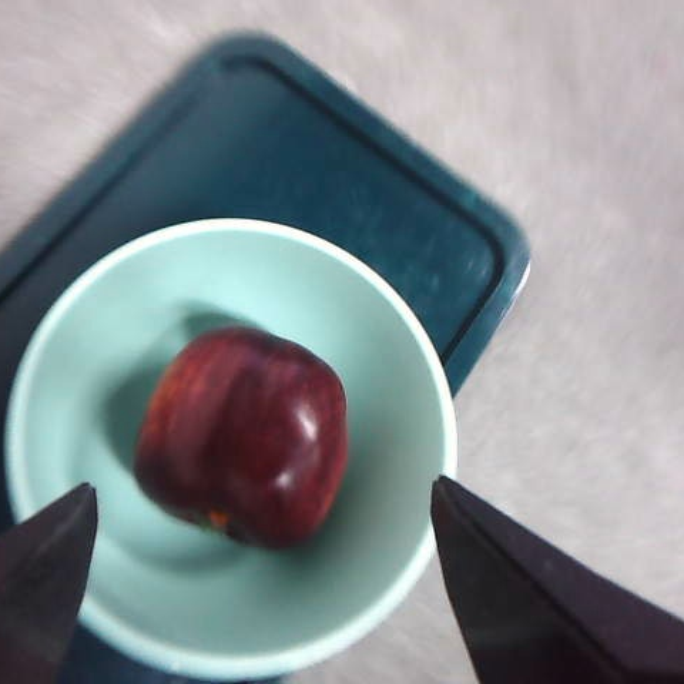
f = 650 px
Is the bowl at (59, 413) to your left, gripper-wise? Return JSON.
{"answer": true}
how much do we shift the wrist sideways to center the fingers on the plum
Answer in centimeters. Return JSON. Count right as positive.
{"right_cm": -0.8}
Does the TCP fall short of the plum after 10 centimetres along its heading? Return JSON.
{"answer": false}
